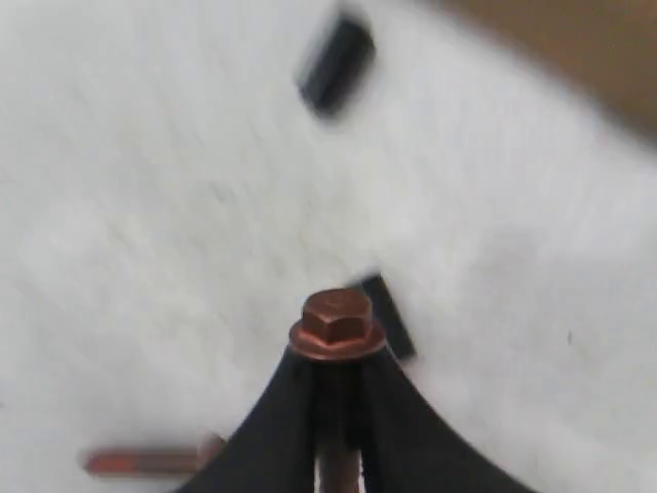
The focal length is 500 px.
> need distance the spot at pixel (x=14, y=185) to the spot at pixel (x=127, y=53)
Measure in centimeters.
10.6 cm
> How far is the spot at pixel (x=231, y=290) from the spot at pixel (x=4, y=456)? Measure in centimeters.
16.3 cm
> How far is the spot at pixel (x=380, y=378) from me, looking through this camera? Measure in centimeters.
9.6 cm
